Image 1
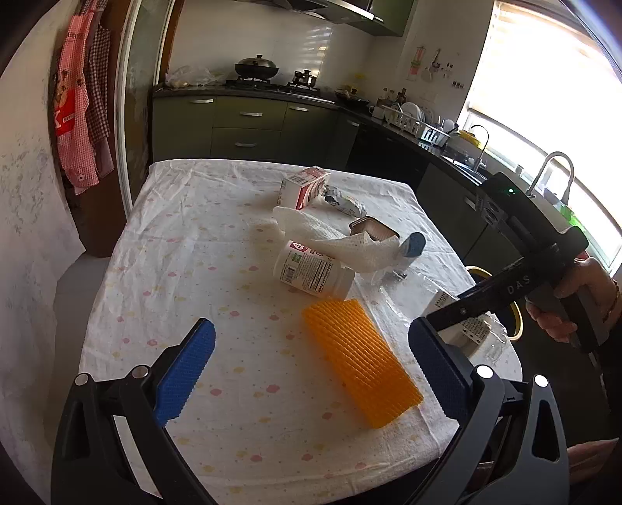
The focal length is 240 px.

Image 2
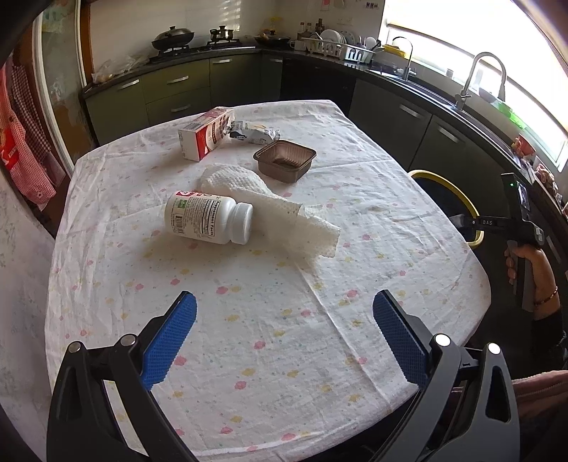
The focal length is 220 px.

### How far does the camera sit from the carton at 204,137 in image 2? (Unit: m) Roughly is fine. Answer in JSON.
{"estimate_m": 0.29}

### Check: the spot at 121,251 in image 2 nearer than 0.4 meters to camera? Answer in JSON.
{"estimate": true}

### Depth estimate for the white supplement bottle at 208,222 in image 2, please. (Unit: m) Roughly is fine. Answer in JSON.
{"estimate_m": 0.19}

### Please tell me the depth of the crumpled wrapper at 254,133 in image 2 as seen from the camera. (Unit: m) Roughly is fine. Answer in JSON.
{"estimate_m": 0.32}

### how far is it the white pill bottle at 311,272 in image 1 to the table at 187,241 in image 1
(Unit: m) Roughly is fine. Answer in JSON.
{"estimate_m": 0.17}

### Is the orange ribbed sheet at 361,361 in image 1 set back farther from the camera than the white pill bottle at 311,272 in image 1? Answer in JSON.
{"estimate": false}

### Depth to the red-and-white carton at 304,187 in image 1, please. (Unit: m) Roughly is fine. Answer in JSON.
{"estimate_m": 0.36}

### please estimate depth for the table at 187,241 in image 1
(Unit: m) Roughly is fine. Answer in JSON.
{"estimate_m": 0.28}

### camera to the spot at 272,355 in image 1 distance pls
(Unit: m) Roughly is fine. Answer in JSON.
{"estimate_m": 0.21}

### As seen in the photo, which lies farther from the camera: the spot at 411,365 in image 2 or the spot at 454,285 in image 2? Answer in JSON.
{"estimate": "spot at 454,285 in image 2"}

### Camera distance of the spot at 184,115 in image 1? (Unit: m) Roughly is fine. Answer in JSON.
{"estimate_m": 1.11}

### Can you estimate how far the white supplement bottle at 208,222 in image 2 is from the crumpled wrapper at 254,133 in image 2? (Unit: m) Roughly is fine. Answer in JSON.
{"estimate_m": 0.21}

